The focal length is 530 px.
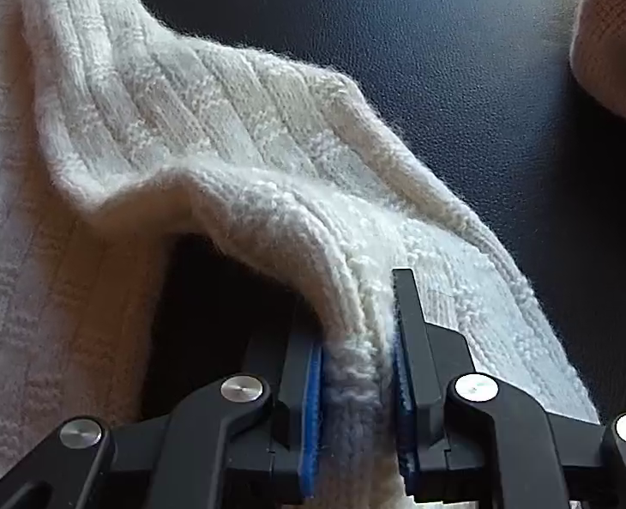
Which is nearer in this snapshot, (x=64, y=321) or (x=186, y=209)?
(x=186, y=209)

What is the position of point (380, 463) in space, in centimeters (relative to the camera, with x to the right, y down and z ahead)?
(1.3, 4.5, 10.5)

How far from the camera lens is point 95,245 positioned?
0.187 meters

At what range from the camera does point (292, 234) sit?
0.394ft

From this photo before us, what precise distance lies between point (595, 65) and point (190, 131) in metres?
0.170

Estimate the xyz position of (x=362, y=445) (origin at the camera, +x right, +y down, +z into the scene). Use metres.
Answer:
(0.009, 0.040, 0.104)

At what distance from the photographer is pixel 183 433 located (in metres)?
0.075

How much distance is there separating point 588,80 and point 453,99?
0.063 metres

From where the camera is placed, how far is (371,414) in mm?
104

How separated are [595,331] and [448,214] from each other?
71 mm

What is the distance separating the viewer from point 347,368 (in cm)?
10.5

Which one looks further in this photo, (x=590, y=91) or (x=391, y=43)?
(x=391, y=43)

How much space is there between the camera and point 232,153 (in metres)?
0.189

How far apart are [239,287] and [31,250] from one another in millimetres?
86

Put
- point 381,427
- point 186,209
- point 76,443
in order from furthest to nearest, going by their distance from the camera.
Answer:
point 186,209, point 381,427, point 76,443

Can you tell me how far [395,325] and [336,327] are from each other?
0.013 meters

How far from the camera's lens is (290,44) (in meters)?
0.242

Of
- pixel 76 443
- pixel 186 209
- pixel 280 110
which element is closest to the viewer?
pixel 76 443

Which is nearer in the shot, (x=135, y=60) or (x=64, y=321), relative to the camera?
(x=64, y=321)

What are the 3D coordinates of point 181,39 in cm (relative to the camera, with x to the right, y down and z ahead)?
(-6.2, -9.6, 22.3)

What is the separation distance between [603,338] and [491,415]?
0.120 meters

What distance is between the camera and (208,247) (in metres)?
0.186

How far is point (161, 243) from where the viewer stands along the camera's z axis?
181 millimetres
